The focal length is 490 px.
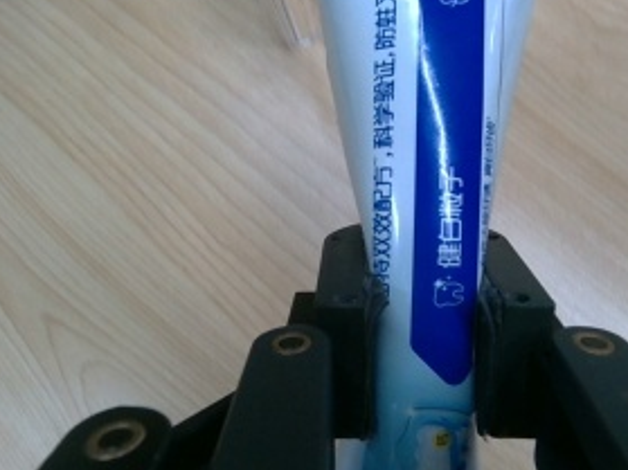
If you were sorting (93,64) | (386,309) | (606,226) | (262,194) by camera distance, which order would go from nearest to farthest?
(386,309), (606,226), (262,194), (93,64)

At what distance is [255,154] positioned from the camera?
0.767 ft

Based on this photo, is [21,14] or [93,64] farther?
[21,14]

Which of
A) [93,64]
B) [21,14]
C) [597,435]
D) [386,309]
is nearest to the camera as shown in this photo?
[597,435]

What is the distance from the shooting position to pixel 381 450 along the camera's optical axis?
8.1 centimetres

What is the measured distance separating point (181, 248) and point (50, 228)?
0.220 feet

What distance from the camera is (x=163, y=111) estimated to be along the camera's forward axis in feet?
0.824

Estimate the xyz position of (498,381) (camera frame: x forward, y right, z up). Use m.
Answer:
(0.074, 0.029, -0.023)

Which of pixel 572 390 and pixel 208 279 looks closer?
pixel 572 390

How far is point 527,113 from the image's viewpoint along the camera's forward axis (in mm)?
213

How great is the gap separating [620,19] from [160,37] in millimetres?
230

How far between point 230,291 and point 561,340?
0.541 ft

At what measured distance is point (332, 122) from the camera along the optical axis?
0.231 metres

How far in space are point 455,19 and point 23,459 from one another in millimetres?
236

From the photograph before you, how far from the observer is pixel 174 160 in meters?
0.242

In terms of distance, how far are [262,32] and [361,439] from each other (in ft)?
0.733

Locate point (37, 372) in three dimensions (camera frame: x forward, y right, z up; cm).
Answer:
(22.4, -11.8, -5.9)

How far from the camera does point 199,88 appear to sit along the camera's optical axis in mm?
251

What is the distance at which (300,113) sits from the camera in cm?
23.5

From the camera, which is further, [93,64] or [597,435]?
[93,64]

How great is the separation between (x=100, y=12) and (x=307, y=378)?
280 millimetres

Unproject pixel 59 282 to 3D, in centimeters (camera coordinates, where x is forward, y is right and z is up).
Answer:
(23.5, -11.4, -2.1)

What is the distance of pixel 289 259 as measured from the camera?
0.215 metres
